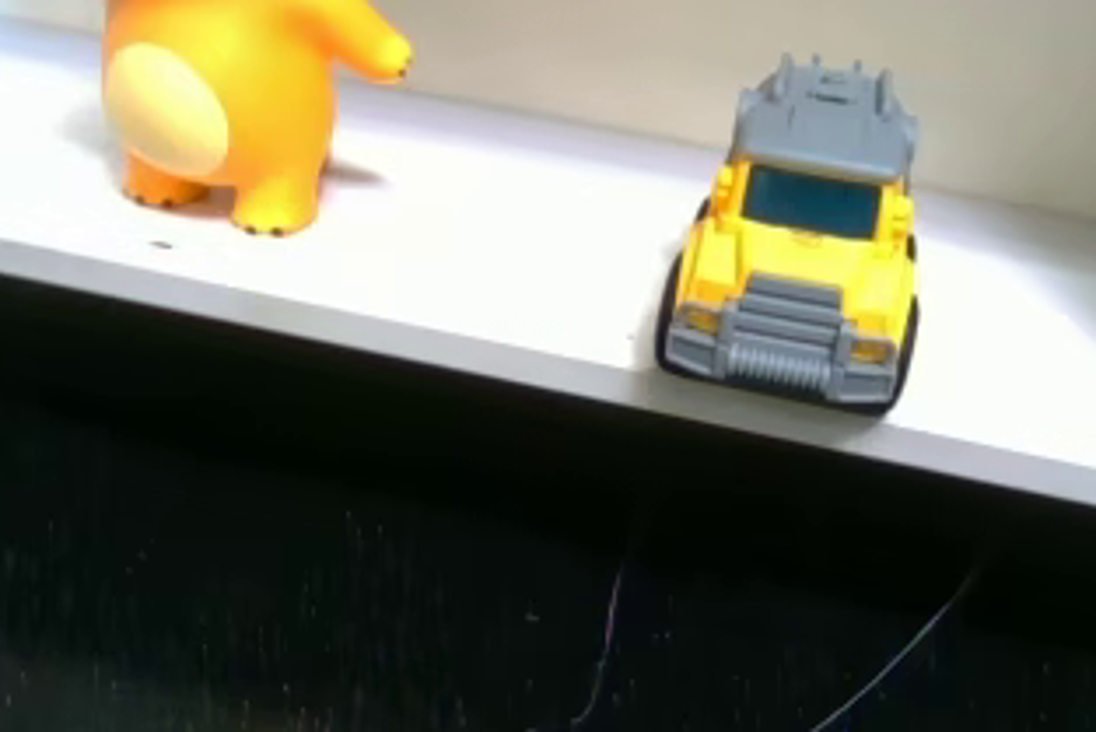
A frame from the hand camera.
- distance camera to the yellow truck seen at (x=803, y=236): 26.8 centimeters
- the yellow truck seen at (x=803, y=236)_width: 5.2 centimeters
